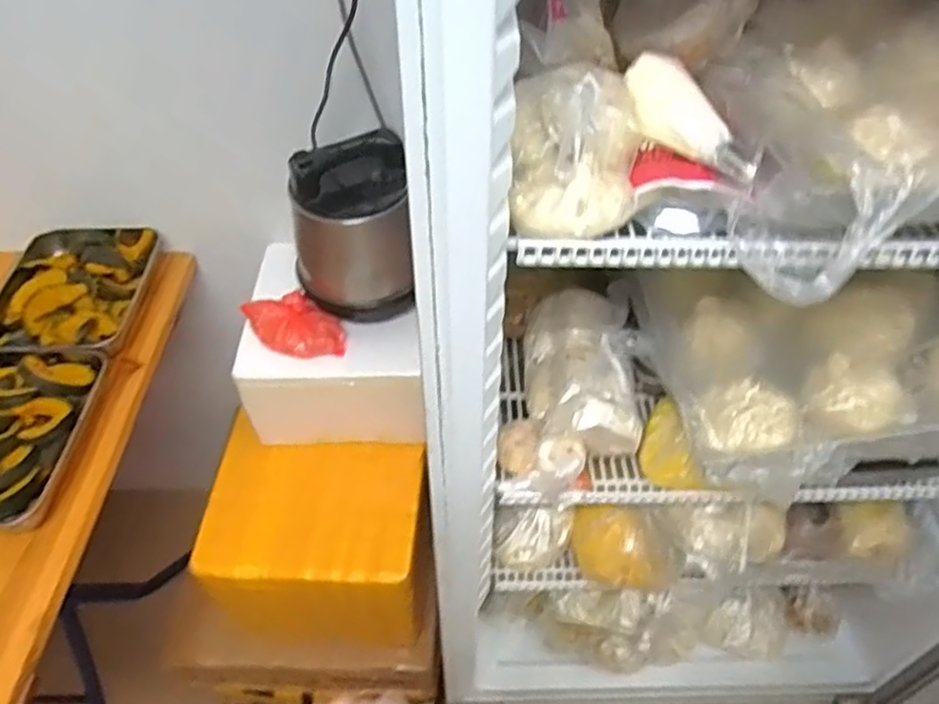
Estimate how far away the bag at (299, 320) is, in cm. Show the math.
Opposite edges: (249, 324), (342, 325)
True size ≈ 13.0 cm
Size in pixels = √((342 - 249)² + (325 - 324)²) = 93 px
Focal length ≈ 690 px
Depth = focal length × true size / size in pixels = 690 × 13.0 / 93 = 96.5 cm
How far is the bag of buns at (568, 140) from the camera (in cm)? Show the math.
Opposite edges: (576, 63), (576, 238)
True size ≈ 12.4 cm
Size in pixels = 238 - 63 = 175 px
Depth = focal length × true size / size in pixels = 690 × 12.4 / 175 = 48.9 cm
